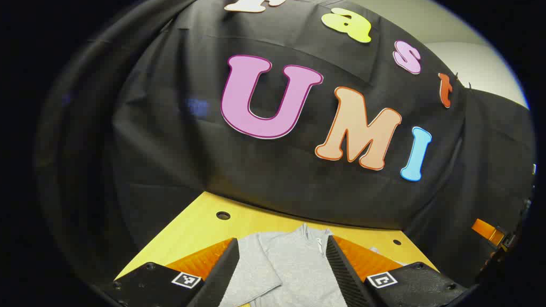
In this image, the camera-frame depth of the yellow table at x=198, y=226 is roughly 17.3 in.
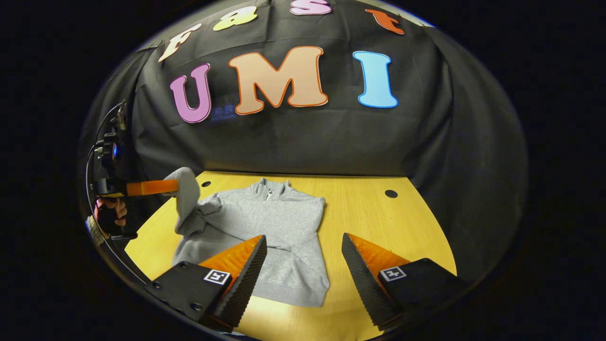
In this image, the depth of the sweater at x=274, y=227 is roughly 14.9 in.
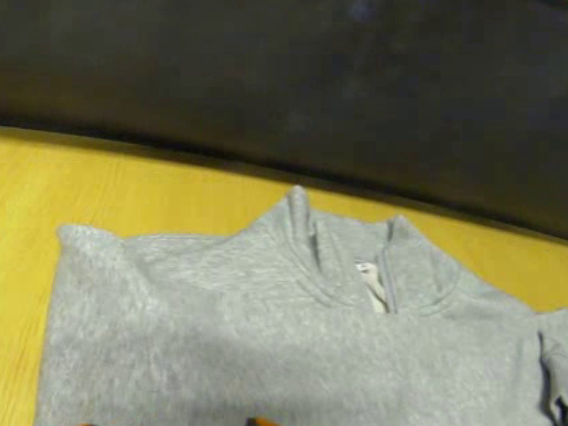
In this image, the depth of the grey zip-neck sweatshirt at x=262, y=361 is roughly 8.0 in.
